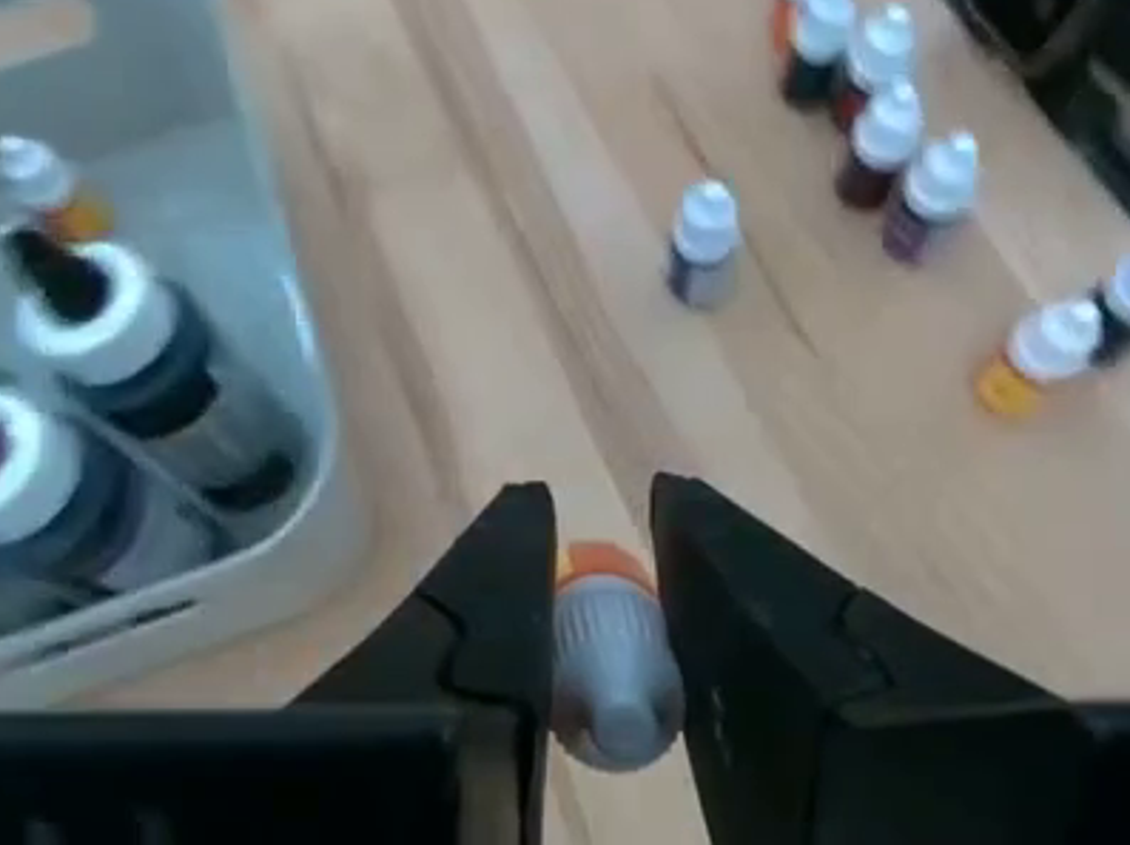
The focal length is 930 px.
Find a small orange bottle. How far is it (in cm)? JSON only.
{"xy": [1043, 359], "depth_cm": 24.2}
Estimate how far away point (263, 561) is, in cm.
19.3
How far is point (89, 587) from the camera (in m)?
0.207
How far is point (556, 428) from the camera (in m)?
0.274
